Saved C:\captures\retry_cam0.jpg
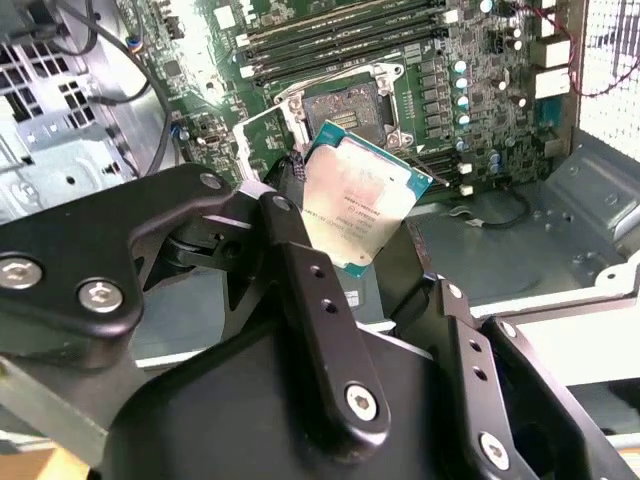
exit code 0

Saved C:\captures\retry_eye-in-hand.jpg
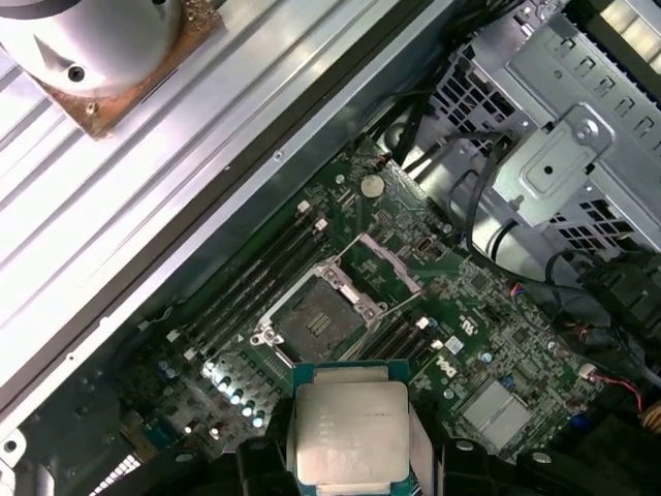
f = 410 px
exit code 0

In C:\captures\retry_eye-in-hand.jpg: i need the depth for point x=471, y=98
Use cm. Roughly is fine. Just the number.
31
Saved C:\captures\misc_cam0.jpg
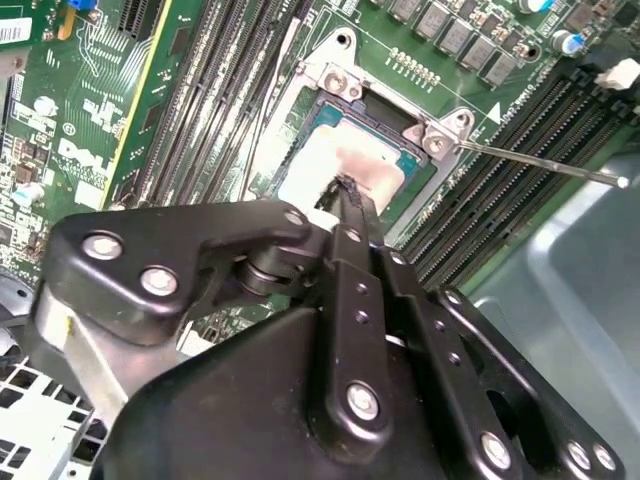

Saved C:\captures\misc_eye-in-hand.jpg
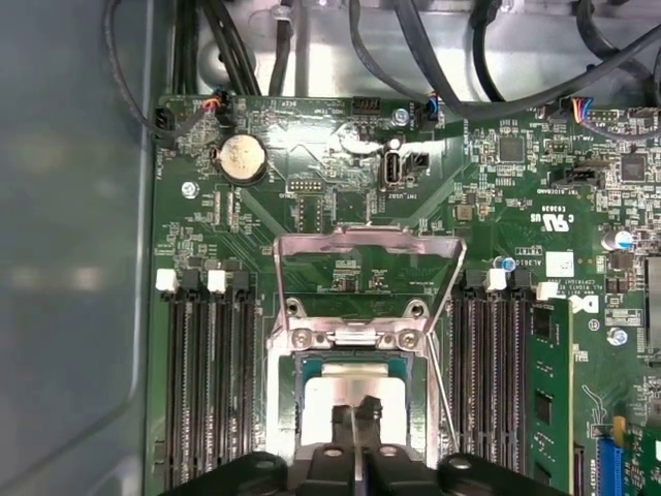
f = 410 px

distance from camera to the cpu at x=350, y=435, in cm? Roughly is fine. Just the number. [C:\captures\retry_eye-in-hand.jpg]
15
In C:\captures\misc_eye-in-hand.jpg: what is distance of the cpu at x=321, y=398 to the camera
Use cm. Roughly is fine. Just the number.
17
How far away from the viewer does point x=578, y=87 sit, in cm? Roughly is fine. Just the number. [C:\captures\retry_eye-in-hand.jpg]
27
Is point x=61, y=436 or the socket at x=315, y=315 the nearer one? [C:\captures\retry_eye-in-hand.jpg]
point x=61, y=436
